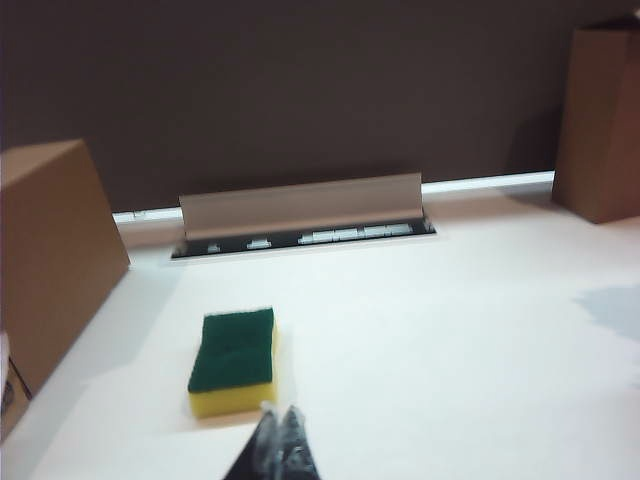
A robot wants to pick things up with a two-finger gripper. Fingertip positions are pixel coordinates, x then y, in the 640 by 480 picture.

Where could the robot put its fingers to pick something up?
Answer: [[186, 396], [284, 378]]

